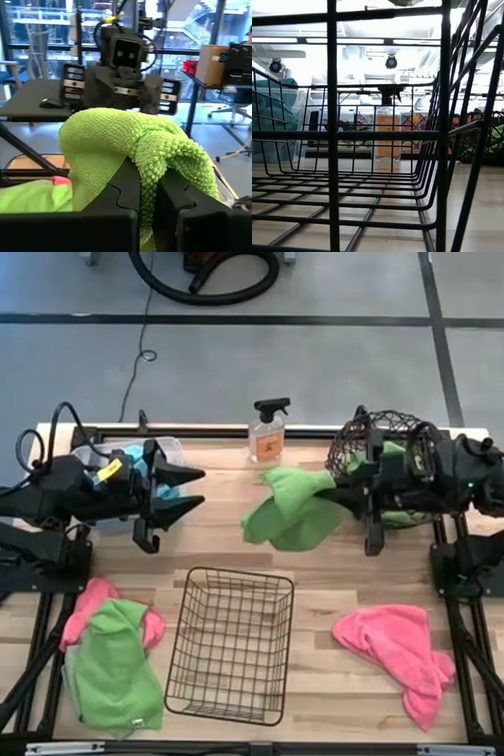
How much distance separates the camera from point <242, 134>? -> 304.1 cm or so.
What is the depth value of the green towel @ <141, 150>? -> Close to 9.4 cm.
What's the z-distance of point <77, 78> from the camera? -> About 33.9 cm from the camera.
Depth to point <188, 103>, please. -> Depth: 374.4 cm.
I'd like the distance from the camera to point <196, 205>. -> The depth is 6.1 cm.
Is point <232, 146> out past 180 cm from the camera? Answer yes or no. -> yes
